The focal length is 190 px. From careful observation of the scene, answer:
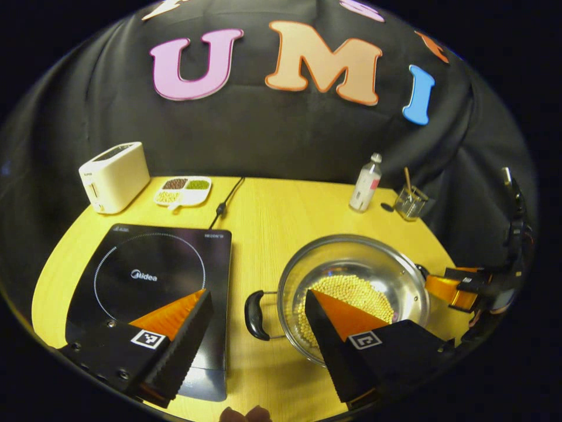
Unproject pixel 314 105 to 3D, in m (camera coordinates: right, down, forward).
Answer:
(0.102, -0.333, 0.444)

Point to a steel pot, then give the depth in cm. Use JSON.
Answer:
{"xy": [353, 258], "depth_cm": 30.9}

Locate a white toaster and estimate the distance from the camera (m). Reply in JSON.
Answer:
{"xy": [114, 176], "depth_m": 0.313}

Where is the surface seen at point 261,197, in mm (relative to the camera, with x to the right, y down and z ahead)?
(-53, -41, 508)

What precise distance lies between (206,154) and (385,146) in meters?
0.59

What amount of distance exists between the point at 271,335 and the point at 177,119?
0.64 metres

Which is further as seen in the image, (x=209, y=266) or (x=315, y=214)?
(x=315, y=214)

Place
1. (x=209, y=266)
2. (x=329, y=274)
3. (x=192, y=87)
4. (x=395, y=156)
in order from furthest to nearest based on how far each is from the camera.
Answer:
(x=395, y=156)
(x=192, y=87)
(x=329, y=274)
(x=209, y=266)

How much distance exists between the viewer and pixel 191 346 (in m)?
0.07

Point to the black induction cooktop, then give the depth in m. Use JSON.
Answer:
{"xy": [148, 275], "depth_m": 0.208}

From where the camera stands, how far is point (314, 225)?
0.44 metres

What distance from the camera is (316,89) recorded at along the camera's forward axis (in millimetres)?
407

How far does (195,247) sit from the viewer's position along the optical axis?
0.28 meters

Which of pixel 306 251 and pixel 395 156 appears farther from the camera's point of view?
pixel 395 156

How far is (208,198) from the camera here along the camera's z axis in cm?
47.1

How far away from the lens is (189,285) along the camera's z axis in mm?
216

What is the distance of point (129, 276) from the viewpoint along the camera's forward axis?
0.636ft

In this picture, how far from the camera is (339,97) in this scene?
1.384 feet

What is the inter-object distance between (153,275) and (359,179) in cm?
51.5

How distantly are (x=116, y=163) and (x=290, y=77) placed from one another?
513mm
